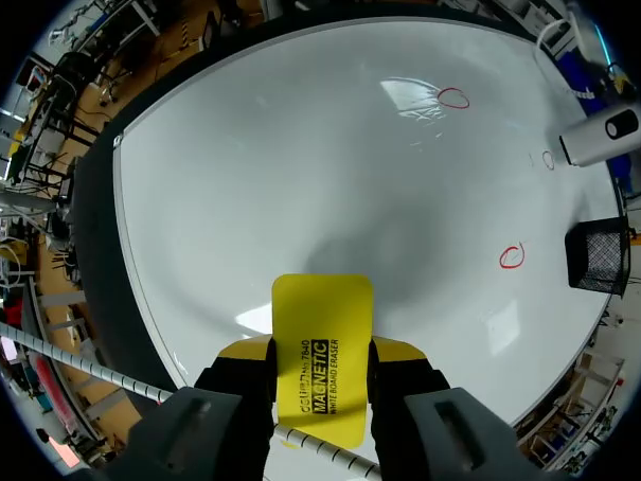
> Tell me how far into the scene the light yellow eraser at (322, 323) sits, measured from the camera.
9.4 centimeters
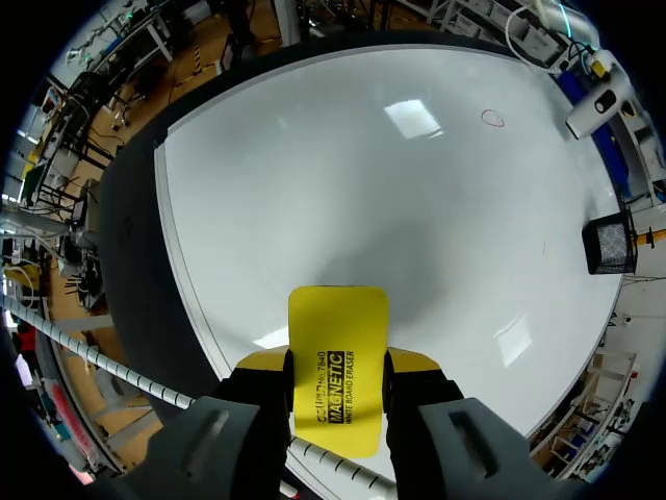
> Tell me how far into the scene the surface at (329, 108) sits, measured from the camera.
17.3 centimeters
